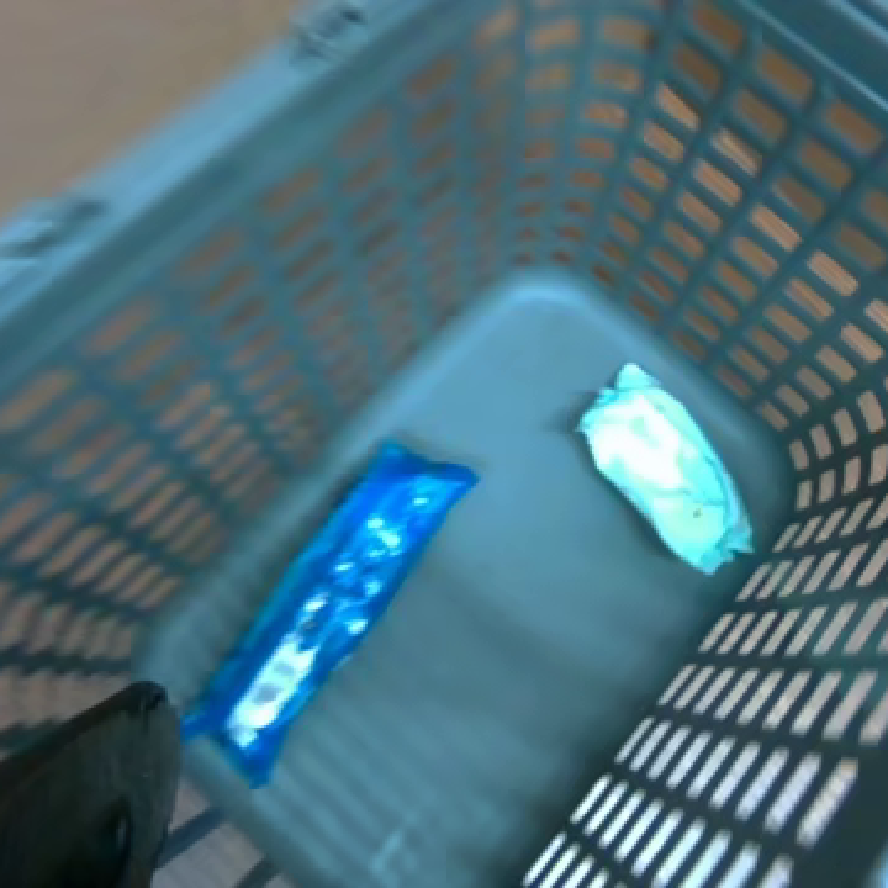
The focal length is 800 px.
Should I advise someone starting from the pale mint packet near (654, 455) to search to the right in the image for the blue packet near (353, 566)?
No.
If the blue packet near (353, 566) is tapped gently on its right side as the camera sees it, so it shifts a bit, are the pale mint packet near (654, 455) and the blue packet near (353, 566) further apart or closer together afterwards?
Further apart.
